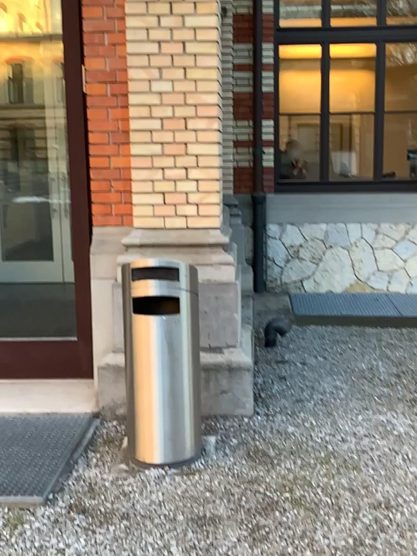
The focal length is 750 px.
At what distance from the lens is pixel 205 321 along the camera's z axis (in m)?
4.31

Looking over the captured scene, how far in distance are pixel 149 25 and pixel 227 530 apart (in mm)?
2722

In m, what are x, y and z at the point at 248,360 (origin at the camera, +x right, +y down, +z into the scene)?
(0.24, 0.49, 4.47)

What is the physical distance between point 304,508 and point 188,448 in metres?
0.77

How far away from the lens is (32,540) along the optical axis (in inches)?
121

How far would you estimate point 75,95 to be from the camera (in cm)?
460

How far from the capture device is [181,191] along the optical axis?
4330mm

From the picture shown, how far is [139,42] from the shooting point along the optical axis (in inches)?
165

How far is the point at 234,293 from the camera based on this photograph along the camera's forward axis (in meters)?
4.34

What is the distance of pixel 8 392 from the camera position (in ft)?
15.8

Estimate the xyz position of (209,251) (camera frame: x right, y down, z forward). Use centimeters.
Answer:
(1, -16, 432)

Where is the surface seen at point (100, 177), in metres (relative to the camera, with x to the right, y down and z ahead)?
(-0.68, -0.63, 4.66)

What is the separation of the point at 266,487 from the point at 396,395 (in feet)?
5.12

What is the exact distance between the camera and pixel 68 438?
4.02 m

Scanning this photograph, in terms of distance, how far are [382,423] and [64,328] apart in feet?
7.07

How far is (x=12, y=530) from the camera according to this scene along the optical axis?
10.3 ft
